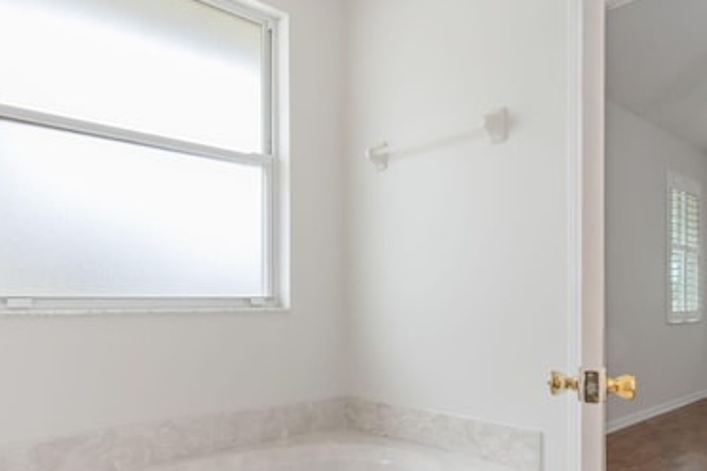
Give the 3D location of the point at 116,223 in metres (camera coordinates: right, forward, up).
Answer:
(-0.85, 2.07, 0.03)

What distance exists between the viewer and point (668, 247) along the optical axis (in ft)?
15.9

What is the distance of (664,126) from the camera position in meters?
4.90

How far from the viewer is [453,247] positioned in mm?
2078

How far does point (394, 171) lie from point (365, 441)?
1.15 metres

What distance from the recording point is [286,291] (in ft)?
7.82

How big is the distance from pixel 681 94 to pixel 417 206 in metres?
3.32

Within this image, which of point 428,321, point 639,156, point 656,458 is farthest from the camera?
point 639,156

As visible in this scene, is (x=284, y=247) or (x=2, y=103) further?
(x=284, y=247)

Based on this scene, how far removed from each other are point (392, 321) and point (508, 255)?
2.13 ft

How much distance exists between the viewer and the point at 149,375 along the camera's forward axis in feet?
6.47

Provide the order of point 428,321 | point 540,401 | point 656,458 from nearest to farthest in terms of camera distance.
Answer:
1. point 540,401
2. point 428,321
3. point 656,458

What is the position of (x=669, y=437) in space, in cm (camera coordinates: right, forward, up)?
(243, 378, -155)

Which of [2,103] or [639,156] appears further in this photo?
[639,156]

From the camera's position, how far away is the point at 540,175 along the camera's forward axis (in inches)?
71.3

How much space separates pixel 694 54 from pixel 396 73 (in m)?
2.58

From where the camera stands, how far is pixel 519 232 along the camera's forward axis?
185 cm

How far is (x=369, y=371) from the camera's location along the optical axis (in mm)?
2403

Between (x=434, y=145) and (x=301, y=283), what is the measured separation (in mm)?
832

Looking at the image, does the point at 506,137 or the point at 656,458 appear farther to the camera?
the point at 656,458

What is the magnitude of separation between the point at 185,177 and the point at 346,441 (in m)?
1.26

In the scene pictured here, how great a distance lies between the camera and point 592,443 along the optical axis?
1052 millimetres

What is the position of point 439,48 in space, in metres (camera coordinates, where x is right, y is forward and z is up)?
(0.36, 2.22, 0.74)
